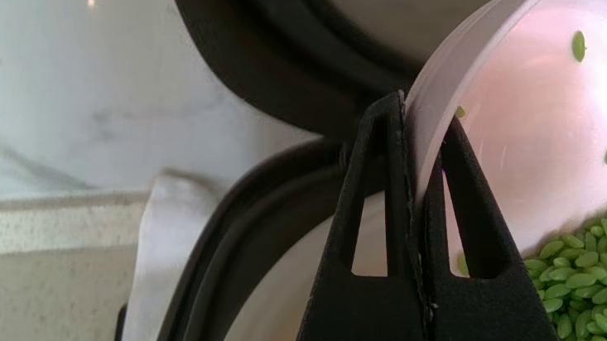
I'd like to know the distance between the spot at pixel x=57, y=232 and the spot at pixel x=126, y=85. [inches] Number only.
5
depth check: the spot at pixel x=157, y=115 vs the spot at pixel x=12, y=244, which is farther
spot at pixel x=12, y=244
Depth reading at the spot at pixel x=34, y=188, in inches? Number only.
14
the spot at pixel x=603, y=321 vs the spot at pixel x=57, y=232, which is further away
spot at pixel x=57, y=232
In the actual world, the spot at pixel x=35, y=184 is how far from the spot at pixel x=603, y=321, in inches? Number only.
13
